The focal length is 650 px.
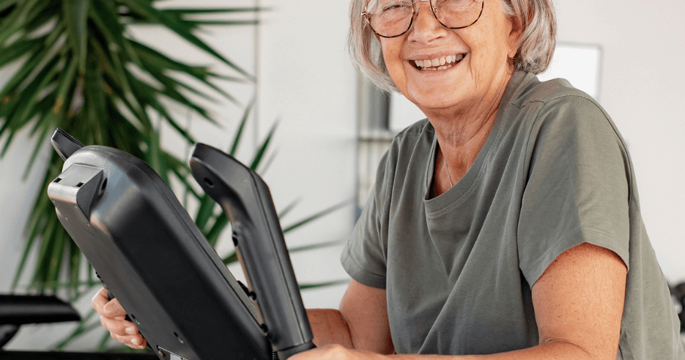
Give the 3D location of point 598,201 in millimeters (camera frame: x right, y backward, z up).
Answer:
(308, -767, -26)

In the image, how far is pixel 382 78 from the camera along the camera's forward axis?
1.37 metres

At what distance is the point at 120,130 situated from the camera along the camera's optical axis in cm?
228

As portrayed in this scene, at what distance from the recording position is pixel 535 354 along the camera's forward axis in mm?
707

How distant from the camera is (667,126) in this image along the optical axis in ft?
10.9

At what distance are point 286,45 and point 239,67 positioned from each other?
9.9 inches

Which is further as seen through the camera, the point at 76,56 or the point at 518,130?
the point at 76,56

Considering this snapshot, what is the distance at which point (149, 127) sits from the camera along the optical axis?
223 centimetres

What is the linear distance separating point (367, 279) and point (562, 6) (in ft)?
8.09

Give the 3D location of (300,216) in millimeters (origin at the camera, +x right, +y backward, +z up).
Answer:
(-194, -2974, -168)

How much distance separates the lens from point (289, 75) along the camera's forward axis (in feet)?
9.58

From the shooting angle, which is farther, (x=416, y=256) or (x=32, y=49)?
(x=32, y=49)

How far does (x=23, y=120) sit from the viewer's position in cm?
226

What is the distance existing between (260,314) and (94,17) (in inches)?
74.2

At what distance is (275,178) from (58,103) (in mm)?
1025

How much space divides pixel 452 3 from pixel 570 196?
43 cm

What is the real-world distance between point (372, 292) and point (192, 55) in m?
1.75

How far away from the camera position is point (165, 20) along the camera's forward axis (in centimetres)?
220

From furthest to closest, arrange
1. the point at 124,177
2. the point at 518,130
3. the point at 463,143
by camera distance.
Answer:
1. the point at 463,143
2. the point at 518,130
3. the point at 124,177

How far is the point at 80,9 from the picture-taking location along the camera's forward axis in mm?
2134

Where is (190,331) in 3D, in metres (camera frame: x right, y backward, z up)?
(-0.15, -0.66, -0.15)

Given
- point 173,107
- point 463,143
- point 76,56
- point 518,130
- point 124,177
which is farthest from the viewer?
point 173,107

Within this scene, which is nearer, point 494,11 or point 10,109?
point 494,11
